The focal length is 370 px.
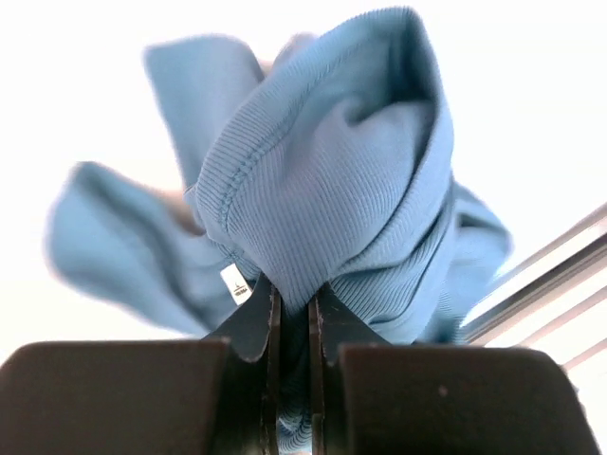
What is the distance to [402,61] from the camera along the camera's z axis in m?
0.145

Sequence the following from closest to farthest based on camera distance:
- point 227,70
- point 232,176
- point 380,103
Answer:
1. point 232,176
2. point 380,103
3. point 227,70

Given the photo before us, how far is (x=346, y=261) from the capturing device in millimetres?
110

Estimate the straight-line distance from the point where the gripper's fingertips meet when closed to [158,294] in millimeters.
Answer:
138

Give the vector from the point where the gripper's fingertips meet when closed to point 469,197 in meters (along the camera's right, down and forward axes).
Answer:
(0.105, -0.040, 0.081)

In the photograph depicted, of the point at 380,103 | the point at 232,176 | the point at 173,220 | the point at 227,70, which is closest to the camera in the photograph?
the point at 232,176

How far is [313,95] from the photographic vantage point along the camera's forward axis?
0.450ft

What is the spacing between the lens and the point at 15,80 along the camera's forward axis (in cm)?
24.1

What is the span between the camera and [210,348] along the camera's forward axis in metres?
0.041

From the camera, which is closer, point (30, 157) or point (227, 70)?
point (227, 70)

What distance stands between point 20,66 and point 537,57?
1.095 ft

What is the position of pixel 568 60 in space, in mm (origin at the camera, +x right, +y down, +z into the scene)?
(166, -108, 230)

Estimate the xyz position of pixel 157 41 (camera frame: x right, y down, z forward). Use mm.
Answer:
(-95, -122, 236)

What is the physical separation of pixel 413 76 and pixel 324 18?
116 mm

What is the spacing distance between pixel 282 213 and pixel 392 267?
0.047 m

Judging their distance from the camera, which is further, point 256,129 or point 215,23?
point 215,23

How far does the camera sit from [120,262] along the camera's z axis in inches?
9.63

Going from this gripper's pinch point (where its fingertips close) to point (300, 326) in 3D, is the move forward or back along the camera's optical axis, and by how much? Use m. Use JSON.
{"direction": "back", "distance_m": 0.051}

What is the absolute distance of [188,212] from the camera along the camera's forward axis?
245 millimetres

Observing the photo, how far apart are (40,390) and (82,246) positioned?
0.820 ft

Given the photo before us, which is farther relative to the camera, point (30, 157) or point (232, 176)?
point (30, 157)

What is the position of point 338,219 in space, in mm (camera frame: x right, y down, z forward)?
(9, -3, 105)

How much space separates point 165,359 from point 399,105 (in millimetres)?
135

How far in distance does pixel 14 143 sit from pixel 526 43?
1.117ft

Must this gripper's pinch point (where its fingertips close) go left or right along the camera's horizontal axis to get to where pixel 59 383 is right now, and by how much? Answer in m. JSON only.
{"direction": "left", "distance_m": 0.019}

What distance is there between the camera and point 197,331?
0.250m

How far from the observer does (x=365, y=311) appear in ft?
0.402
